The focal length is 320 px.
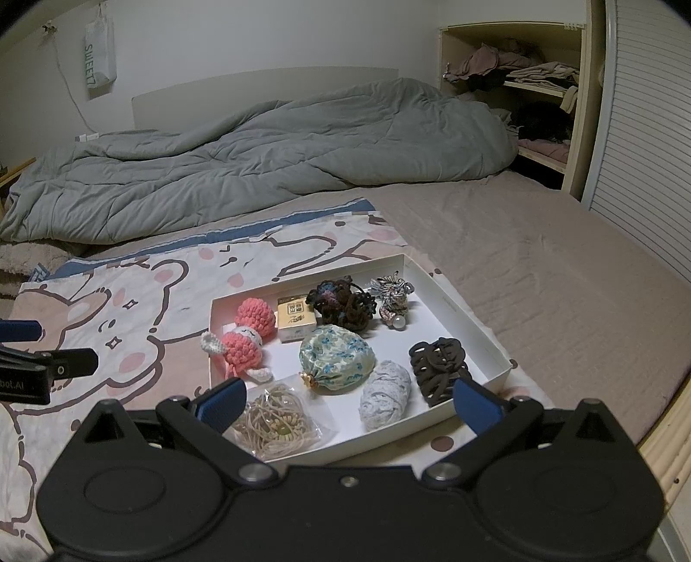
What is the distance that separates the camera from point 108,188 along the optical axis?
2.314ft

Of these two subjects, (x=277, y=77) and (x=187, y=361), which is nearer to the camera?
(x=187, y=361)

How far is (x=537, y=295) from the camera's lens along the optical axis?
20.34 inches

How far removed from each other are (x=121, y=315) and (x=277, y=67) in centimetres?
113.3

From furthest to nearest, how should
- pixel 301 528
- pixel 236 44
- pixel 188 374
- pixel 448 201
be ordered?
pixel 236 44 → pixel 448 201 → pixel 188 374 → pixel 301 528

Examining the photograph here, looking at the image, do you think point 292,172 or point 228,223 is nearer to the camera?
point 228,223

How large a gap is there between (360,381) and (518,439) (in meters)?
0.315

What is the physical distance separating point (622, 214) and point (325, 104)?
107.4 cm

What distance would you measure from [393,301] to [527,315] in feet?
0.790

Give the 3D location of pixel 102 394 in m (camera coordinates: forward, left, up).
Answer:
(0.340, 0.358, -0.135)

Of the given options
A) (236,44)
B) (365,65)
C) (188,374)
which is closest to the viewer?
(188,374)

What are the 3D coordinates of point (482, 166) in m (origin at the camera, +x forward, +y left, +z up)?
(0.967, -0.441, 0.457)

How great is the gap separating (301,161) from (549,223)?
70.5 cm

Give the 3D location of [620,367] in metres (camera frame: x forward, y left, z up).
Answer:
(0.363, -0.416, -0.105)

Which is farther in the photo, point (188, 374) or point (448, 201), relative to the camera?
point (448, 201)

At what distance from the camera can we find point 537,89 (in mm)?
802

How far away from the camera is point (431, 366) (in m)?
0.343

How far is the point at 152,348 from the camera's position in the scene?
42.0 cm

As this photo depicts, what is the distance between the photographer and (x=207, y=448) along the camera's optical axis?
0.060m

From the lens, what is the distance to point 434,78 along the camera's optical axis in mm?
1258

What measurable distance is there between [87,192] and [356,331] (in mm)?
883

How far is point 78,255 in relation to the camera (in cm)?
69.4

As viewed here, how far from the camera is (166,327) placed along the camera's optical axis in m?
0.458
